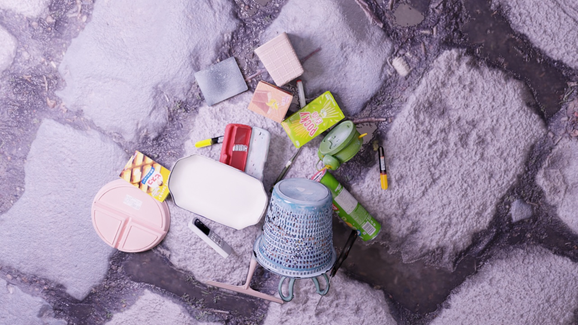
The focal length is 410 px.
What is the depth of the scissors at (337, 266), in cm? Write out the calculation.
Opposite edges: (355, 230), (319, 294)
True size parallel to the image plane: about 20.2 cm
Size in the image = sqrt((355 - 319)^2 + (294 - 230)^2) = 73 px
Depth = focal length * true size / size in the image = 410 * 20.2 / 73 = 113.5 cm
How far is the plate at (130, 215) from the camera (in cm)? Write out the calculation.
Opposite edges: (93, 200), (164, 237)
True size parallel to the image plane: about 23.3 cm
Size in the image = sqrt((164 - 93)^2 + (237 - 200)^2) = 80 px
Depth = focal length * true size / size in the image = 410 * 23.3 / 80 = 119.4 cm
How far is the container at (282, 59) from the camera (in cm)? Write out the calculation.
Opposite edges: (269, 40), (292, 79)
True size parallel to the image plane: about 11.8 cm
Size in the image = sqrt((292 - 269)^2 + (79 - 40)^2) = 45 px
Depth = focal length * true size / size in the image = 410 * 11.8 / 45 = 107.5 cm
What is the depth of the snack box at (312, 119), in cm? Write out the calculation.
Opposite edges: (288, 136), (337, 103)
True size parallel to the image plane: about 15.8 cm
Size in the image = sqrt((337 - 288)^2 + (136 - 103)^2) = 59 px
Depth = focal length * true size / size in the image = 410 * 15.8 / 59 = 109.8 cm
